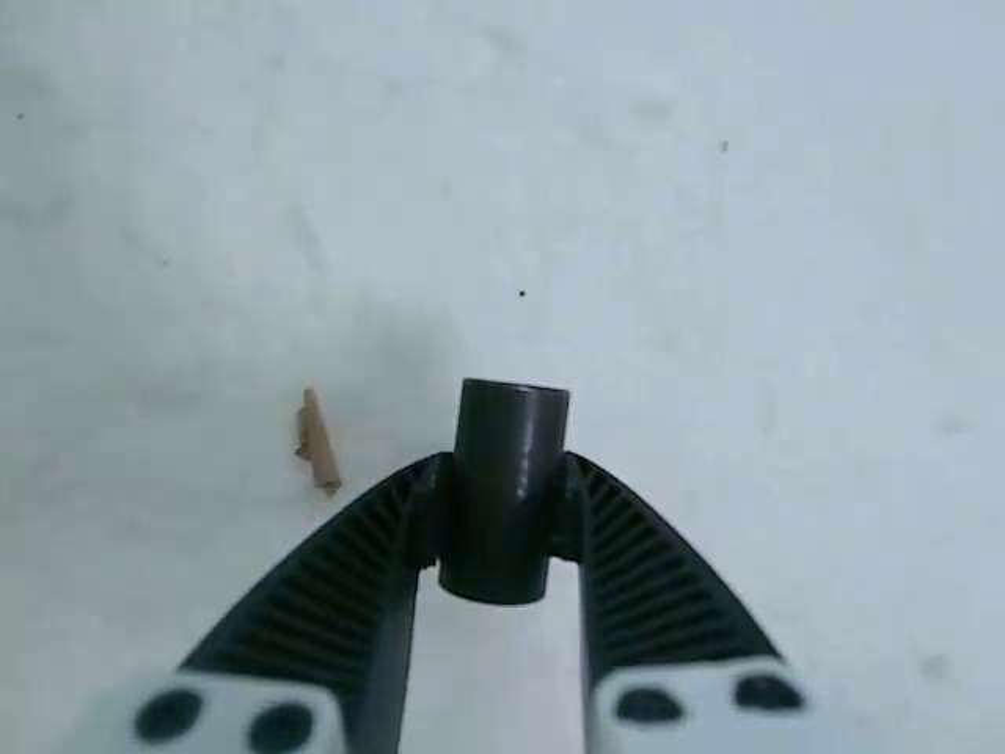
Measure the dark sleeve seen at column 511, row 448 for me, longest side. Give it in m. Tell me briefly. Roughly 0.037 m.
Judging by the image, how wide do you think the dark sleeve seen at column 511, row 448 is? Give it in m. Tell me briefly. Around 0.018 m, I'd say.
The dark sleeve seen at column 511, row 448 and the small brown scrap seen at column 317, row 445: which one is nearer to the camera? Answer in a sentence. The dark sleeve is closer to the camera.
